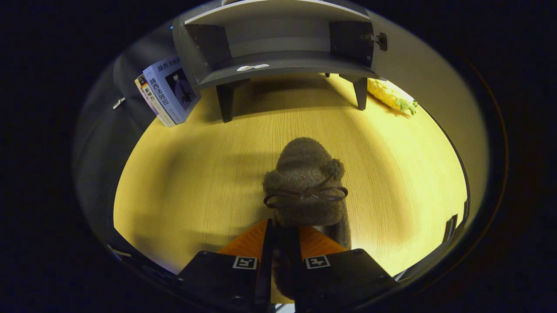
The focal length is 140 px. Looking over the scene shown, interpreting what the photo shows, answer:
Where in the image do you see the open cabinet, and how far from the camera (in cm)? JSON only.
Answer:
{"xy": [278, 65], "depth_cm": 19.0}

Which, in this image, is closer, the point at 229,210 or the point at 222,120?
the point at 229,210

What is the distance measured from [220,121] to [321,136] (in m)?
0.240

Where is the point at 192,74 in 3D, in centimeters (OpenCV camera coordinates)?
(-15.6, -17.7, 16.4)

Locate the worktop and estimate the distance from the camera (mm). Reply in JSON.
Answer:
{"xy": [196, 174], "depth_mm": 239}

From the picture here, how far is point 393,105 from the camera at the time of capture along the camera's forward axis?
0.951 feet

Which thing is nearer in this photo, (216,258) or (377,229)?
(216,258)

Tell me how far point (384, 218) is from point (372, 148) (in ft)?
0.509

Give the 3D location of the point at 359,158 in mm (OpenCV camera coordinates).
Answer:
(139, -8, 233)

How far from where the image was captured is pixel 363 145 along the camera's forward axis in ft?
0.814

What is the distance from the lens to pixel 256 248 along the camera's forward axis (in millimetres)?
87

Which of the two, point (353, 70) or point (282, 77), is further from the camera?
point (282, 77)

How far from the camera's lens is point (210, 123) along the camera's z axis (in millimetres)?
317

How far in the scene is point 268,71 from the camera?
186mm

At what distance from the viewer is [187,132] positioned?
0.311 meters

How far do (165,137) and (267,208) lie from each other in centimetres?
38.7

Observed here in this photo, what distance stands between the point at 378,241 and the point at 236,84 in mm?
427

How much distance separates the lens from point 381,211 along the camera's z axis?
0.583 ft

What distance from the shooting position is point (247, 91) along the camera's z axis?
1.256 ft
